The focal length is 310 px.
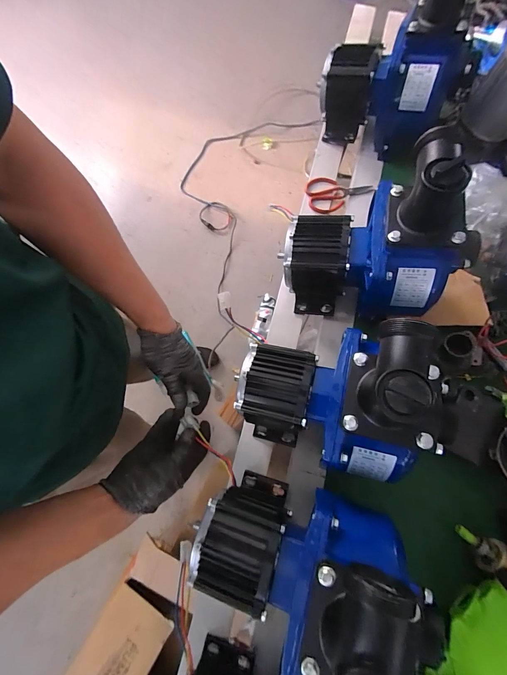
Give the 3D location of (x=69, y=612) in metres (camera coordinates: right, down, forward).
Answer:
(-0.572, 0.857, 0.961)

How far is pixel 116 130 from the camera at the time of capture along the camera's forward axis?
1.69 meters

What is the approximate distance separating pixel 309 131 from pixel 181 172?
68.7 cm

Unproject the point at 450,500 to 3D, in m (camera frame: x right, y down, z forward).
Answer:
(0.336, 0.277, 0.526)

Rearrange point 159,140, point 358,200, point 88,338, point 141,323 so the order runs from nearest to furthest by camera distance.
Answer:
point 88,338
point 141,323
point 358,200
point 159,140

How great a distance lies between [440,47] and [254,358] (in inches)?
24.55

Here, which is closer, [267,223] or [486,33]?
[486,33]

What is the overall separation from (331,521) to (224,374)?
84.3 centimetres

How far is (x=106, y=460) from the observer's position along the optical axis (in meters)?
0.51

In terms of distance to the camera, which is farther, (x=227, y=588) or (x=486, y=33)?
(x=486, y=33)

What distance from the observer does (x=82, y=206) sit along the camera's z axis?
343 millimetres

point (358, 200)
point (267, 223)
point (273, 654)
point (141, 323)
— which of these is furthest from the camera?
point (267, 223)

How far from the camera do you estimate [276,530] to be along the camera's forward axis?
400 mm

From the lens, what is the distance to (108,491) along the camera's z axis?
38.8 centimetres

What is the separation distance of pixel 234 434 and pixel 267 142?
56.60 inches

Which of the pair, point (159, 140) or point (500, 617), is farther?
point (159, 140)

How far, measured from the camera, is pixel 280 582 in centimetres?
39.1

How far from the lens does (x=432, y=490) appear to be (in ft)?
1.76

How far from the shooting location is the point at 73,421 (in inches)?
13.72

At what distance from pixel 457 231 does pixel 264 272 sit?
110.5 centimetres

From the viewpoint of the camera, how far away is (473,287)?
2.032ft

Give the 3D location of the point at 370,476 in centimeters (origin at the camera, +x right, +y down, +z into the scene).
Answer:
(15.6, 18.5, 41.0)

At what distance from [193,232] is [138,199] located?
33.8 cm
